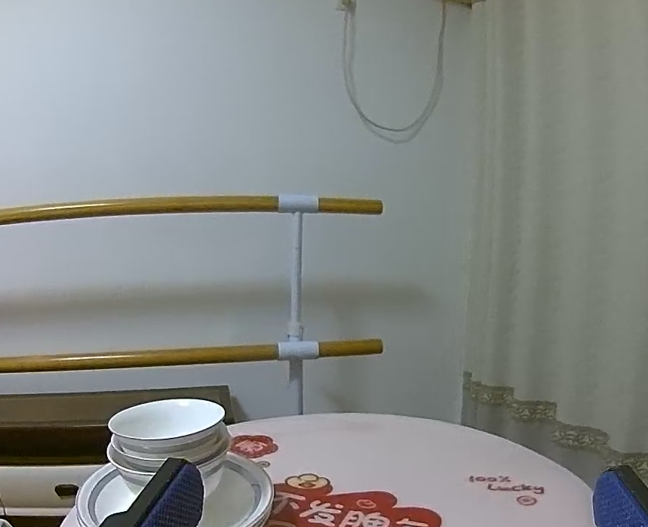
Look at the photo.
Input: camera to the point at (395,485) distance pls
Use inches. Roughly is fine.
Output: About 21 inches
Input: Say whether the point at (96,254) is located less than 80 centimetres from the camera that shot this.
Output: No
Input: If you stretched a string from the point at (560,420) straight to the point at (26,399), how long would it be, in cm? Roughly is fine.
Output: About 191 centimetres
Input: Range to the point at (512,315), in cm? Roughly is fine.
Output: About 160 centimetres
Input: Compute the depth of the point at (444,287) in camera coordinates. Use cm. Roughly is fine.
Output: About 200 centimetres
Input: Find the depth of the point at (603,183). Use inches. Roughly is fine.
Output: About 47 inches
